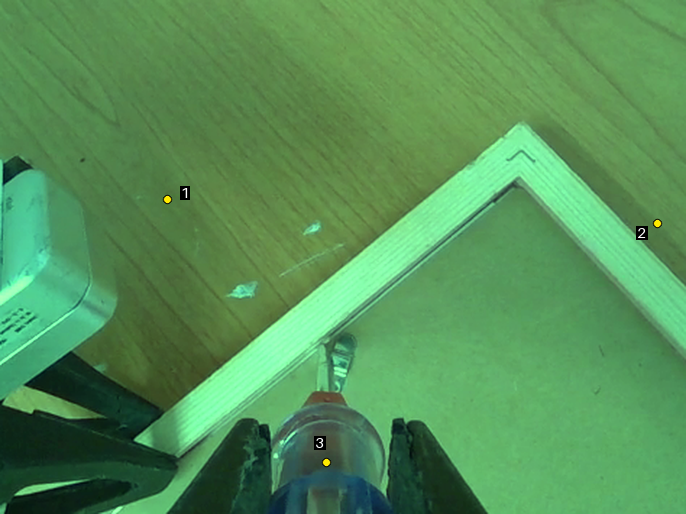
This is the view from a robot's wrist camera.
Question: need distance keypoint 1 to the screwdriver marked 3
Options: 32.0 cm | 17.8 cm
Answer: 17.8 cm

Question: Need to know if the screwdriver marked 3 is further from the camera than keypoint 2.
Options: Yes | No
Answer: No

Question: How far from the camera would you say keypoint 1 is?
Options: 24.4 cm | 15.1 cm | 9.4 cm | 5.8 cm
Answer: 24.4 cm

